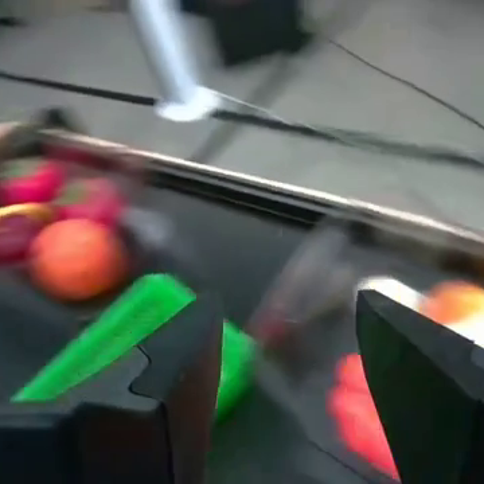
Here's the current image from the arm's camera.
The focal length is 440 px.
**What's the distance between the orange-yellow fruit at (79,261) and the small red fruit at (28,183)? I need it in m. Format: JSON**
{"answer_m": 0.152}

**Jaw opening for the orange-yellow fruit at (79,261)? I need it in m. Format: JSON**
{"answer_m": 0.089}

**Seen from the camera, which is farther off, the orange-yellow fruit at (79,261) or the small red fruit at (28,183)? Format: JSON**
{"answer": "small red fruit"}

